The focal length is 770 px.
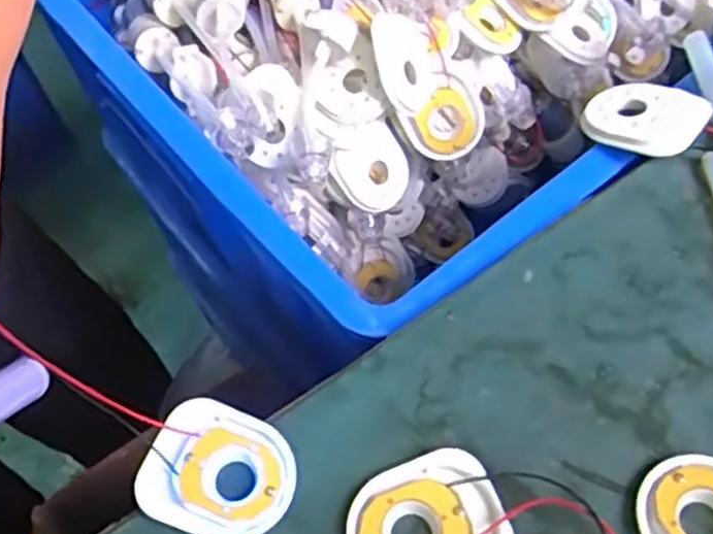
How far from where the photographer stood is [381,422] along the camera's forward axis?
0.31 m

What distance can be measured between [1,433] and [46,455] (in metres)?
0.07

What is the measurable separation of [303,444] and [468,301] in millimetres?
97

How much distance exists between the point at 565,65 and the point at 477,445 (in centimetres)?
32.6

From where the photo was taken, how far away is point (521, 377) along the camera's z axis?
319 millimetres

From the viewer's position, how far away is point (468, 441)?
1.005ft

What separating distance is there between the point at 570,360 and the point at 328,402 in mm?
103

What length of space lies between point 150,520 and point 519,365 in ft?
0.52

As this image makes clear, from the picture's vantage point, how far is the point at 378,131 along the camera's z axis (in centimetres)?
46.9

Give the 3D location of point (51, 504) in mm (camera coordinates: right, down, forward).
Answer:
(-195, 152, 490)

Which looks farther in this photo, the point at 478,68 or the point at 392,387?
the point at 478,68

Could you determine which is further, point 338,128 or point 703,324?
point 338,128

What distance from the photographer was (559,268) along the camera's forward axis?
347mm

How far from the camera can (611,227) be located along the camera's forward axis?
1.176 feet

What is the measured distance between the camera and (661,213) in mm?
362

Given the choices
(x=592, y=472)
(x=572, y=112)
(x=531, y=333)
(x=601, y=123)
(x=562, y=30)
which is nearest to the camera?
(x=592, y=472)

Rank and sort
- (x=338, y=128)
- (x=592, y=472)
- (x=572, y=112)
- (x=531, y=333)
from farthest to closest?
(x=572, y=112)
(x=338, y=128)
(x=531, y=333)
(x=592, y=472)

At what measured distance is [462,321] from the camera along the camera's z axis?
335 millimetres

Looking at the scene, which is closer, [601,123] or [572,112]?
[601,123]

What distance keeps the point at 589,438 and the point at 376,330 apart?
0.333ft

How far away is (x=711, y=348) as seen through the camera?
323 mm

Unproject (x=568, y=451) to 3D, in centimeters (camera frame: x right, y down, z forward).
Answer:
(8.3, 7.2, 30.2)

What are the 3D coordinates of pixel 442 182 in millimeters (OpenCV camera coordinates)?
(66, -64, 591)
